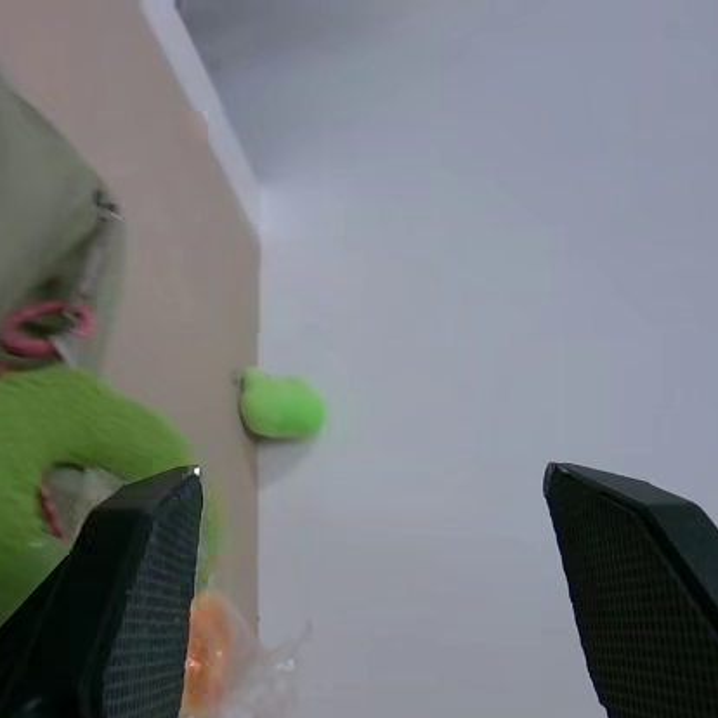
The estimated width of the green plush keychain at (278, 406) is 91 mm.
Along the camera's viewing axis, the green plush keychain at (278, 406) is 731 mm out.
